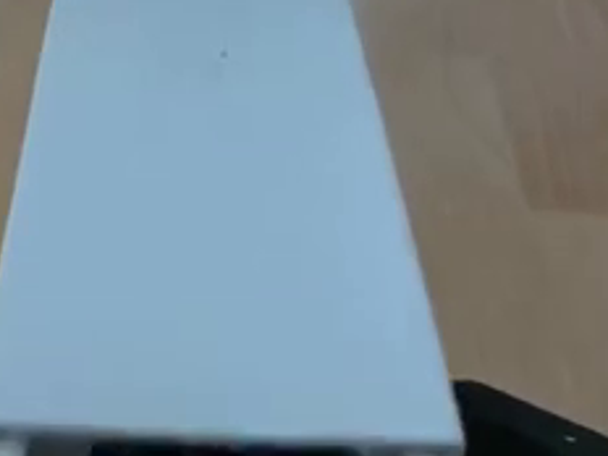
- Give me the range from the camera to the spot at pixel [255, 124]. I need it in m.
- 0.123 meters
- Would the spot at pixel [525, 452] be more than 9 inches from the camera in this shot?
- No
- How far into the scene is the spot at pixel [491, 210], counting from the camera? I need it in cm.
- 19.3 centimeters
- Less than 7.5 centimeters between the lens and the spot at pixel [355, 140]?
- No
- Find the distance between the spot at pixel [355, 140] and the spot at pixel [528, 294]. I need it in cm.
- 6.7 centimeters
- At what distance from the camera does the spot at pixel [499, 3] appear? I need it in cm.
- 26.0 centimeters
